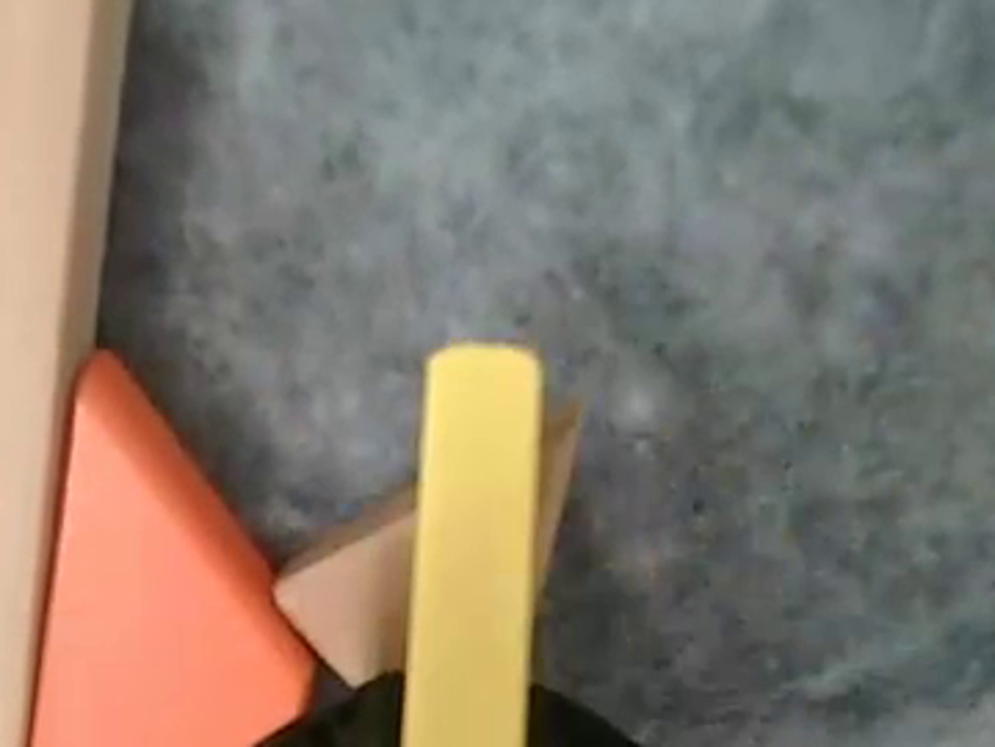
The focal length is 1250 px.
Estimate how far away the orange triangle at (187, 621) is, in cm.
11.6
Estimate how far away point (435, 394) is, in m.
0.09
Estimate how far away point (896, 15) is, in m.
0.10
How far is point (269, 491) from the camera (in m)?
0.12
